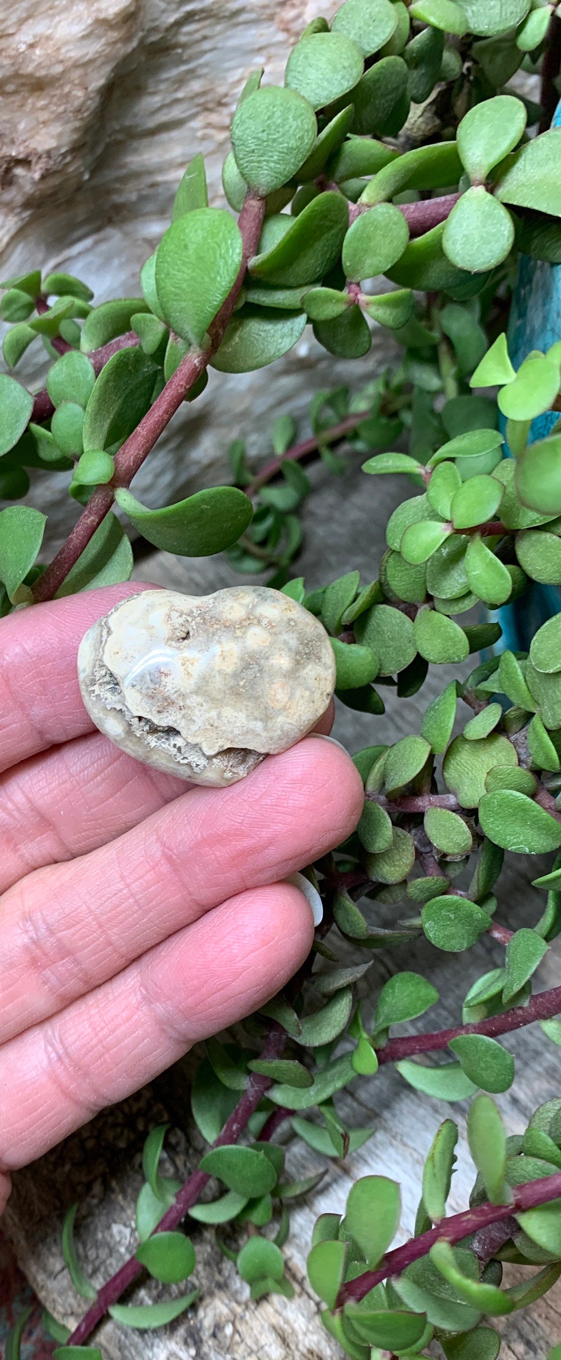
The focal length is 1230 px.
The estimated width of the green oval leaf at (197, 268) is 1.1 cm.
Edge to edge, the tan jasper heart stone at (205, 679) spans 3.6 cm.
Taking its longest dimension, the green oval leaf at (197, 268) measures about 1.8 cm.
